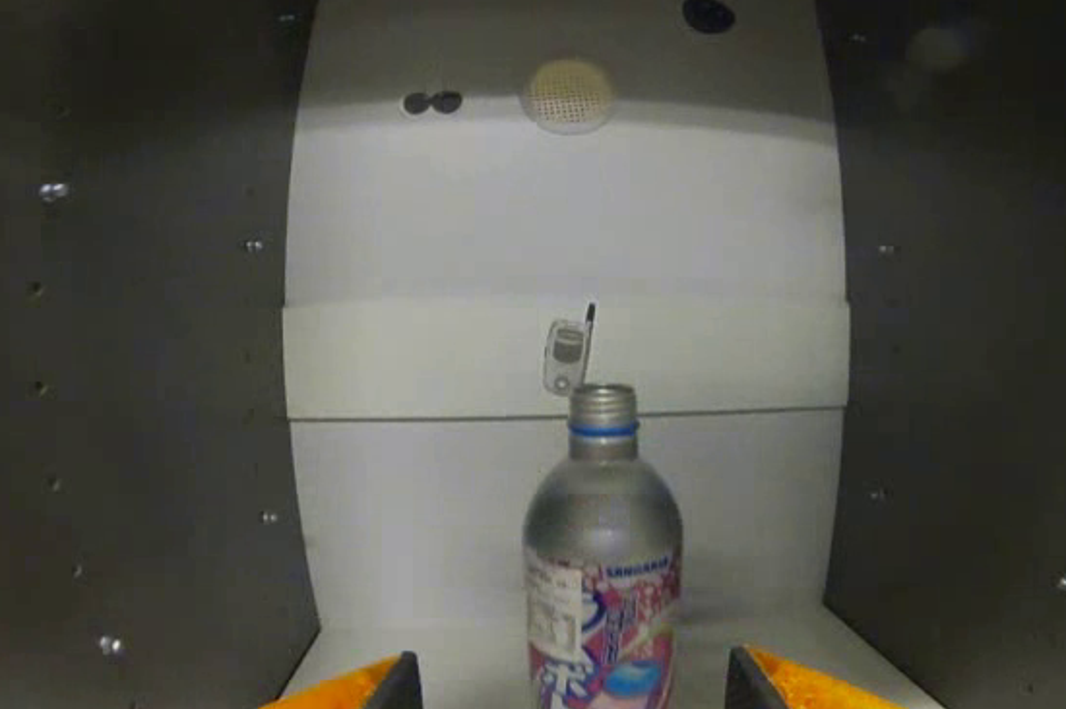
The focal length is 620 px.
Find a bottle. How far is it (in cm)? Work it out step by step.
Location: (603, 597)
Opposite edges: (524, 581), (681, 581)
Size in the image = 681 - 524 = 157 px
Actual size ≈ 5.6 cm
Depth = focal length × actual size / size in the image = 620 × 5.6 / 157 = 22.1 cm
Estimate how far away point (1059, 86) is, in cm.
15.3
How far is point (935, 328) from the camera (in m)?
0.266
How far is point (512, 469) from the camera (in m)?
0.343
